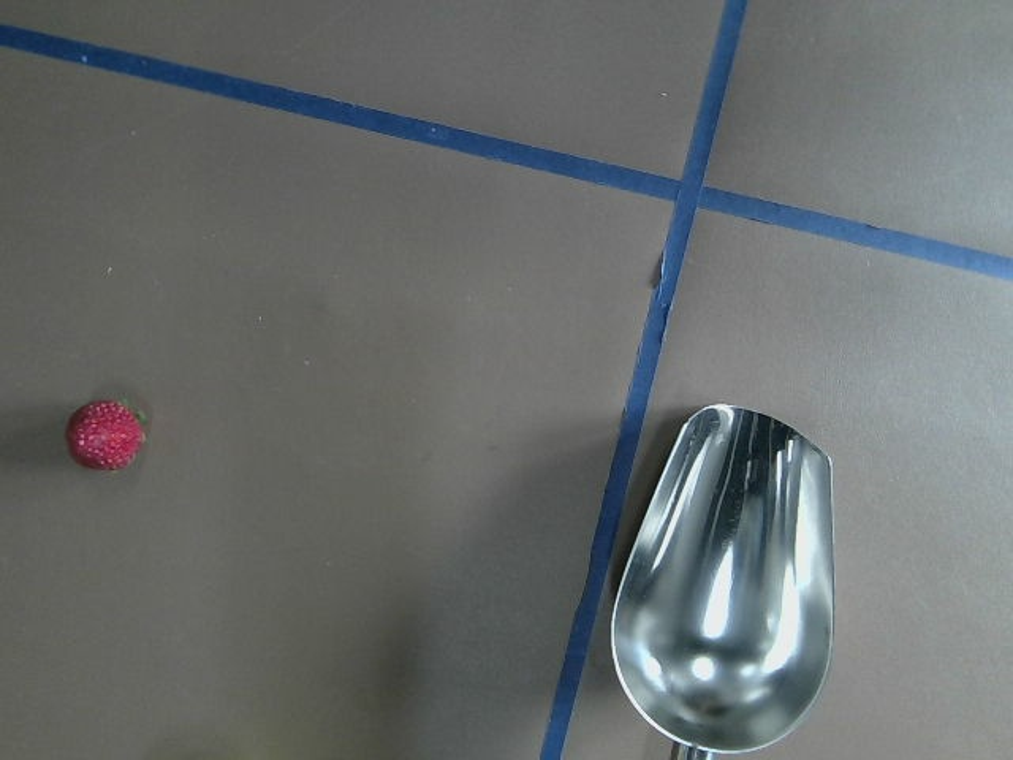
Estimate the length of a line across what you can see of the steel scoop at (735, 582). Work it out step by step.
Actual span ≈ 9.7 cm
Edges: (621, 582), (833, 582)
Span in the image = 833 - 621 = 212 px
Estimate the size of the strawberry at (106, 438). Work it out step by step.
Actual span ≈ 3.2 cm
Edges: (106, 399), (106, 469)
Span in the image = 469 - 399 = 70 px
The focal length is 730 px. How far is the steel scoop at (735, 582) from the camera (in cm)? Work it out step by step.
Depth = focal length × actual span / span in the image = 730 × 9.7 / 212 = 33.4 cm
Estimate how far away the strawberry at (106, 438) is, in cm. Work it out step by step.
Depth = focal length × actual span / span in the image = 730 × 3.2 / 70 = 33.4 cm
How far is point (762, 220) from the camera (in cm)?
34.4
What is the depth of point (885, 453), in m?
0.352
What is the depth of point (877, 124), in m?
0.341
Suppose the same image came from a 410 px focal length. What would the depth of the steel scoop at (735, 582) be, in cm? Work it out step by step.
Depth = focal length × actual span / span in the image = 410 × 9.7 / 212 = 18.8 cm
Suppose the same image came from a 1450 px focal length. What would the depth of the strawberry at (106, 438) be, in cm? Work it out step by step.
Depth = focal length × actual span / span in the image = 1450 × 3.2 / 70 = 66.3 cm
